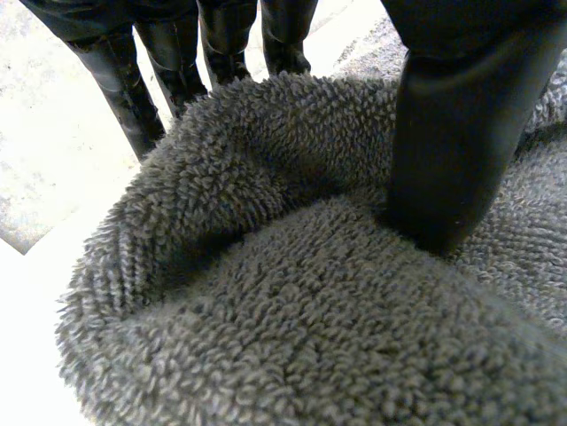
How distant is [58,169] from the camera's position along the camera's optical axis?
574mm

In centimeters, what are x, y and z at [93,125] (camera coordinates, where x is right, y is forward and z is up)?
(-31.9, 57.7, 15.1)

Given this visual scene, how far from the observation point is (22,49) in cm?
50.9

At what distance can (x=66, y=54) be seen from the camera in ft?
1.749

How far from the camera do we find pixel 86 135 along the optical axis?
0.577 m

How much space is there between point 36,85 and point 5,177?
0.505 feet

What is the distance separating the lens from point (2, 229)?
22.24 inches

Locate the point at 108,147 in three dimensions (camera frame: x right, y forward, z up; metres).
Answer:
(-0.304, 0.597, 0.118)

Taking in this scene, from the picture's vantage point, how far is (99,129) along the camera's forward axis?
0.582 m

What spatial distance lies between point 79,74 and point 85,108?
53mm

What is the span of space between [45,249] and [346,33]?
0.592 meters

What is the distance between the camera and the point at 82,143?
0.578m

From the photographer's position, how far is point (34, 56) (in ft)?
1.697

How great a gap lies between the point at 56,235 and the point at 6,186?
0.379 ft

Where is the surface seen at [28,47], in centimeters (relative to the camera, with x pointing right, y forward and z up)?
(-37.9, 51.2, 25.0)

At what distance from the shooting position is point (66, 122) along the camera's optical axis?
55.9cm

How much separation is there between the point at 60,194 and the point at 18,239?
0.329ft
